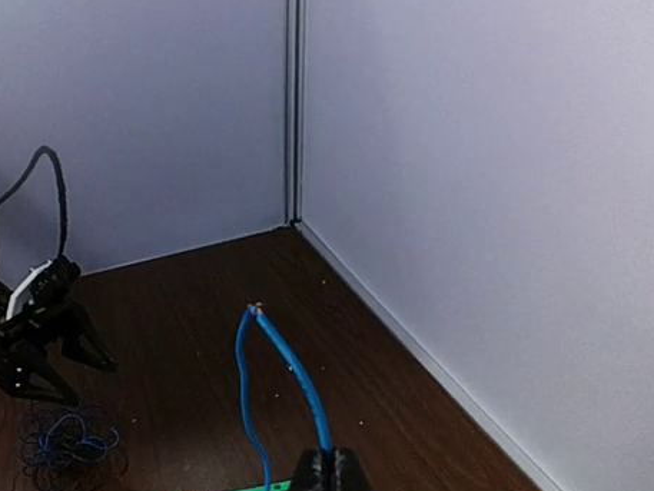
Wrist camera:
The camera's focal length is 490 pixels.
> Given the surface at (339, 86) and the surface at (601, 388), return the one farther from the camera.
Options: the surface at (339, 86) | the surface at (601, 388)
the surface at (339, 86)
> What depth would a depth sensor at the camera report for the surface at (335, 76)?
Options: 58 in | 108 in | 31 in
31 in
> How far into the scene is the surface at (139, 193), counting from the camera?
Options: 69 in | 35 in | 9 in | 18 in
35 in
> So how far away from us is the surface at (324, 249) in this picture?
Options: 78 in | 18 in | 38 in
38 in
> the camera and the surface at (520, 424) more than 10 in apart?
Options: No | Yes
Yes
